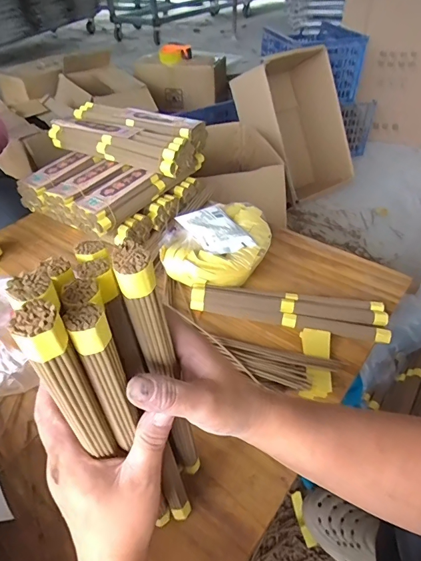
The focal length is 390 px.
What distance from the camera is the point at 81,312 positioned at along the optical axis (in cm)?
21.6

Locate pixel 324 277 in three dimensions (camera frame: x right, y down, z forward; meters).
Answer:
(0.207, -0.005, 0.698)

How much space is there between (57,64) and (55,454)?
7.124ft

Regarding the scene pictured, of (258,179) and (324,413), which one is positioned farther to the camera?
(258,179)

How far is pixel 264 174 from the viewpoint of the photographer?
42.79 inches

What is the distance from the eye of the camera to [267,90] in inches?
54.04

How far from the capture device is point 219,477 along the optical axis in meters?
0.451

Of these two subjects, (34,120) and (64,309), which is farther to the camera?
(34,120)

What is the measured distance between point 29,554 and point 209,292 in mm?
397

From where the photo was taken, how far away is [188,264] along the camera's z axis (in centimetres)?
65.1

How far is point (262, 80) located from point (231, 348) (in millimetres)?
1146

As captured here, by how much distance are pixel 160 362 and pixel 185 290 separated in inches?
15.63

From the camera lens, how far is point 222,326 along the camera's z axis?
2.054ft

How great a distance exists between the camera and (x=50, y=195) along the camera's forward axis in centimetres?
72.8

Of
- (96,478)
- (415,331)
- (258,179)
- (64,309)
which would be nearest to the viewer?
(64,309)

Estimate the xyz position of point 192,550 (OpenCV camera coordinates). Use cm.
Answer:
(-1.9, 28.1, 40.3)

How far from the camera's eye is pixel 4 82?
1903 mm

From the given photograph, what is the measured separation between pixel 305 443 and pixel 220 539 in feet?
0.587

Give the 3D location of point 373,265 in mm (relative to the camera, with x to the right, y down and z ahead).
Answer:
(297, -27, 703)

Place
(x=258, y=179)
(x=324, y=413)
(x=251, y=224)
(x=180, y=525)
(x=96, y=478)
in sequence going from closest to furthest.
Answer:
1. (x=96, y=478)
2. (x=324, y=413)
3. (x=180, y=525)
4. (x=251, y=224)
5. (x=258, y=179)

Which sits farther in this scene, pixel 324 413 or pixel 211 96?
pixel 211 96

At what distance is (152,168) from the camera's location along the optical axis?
764 mm

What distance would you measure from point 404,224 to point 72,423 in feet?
5.291
